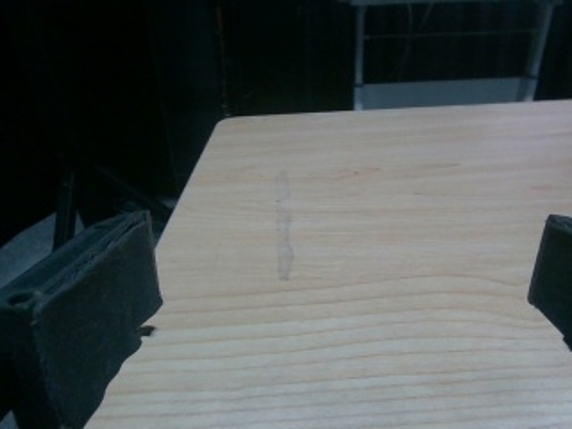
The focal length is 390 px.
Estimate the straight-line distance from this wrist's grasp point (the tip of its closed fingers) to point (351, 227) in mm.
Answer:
146

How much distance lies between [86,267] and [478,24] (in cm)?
216.4

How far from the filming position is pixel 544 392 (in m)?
0.142

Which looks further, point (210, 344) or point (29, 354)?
point (210, 344)

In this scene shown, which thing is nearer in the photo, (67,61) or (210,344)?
(210,344)

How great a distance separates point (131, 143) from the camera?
132.1 cm

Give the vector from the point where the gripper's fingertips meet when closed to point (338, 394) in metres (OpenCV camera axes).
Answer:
(0.005, 0.063, 0.038)

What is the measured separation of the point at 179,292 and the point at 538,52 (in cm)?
187.4

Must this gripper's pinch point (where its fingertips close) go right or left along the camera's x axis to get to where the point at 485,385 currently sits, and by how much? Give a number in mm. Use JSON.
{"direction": "right", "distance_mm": 62}

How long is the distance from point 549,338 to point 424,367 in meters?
0.060

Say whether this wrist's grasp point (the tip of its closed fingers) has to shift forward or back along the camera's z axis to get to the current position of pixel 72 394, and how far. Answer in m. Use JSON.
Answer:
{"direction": "back", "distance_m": 0.050}

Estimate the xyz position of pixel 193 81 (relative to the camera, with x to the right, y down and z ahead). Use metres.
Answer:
(-0.300, -0.437, 1.288)

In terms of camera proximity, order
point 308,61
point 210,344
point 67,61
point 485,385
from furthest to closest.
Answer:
point 308,61
point 67,61
point 210,344
point 485,385

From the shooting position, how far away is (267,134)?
440 mm

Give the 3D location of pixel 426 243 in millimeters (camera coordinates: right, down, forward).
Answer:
(86, 18, 233)

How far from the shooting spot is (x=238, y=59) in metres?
1.874

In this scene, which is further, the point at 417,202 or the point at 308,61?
the point at 308,61

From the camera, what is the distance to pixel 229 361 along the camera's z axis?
0.168 metres

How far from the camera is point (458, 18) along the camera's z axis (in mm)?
1770

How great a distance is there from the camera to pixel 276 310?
19.4 cm

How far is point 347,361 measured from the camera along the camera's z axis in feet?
0.533

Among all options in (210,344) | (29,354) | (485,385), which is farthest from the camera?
(210,344)

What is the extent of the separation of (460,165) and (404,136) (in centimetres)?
8.8

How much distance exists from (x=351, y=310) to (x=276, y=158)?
0.216 metres

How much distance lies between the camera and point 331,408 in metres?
0.145

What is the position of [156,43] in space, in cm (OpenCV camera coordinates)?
(-39.3, -52.0, 120.1)

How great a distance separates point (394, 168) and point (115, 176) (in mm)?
1175
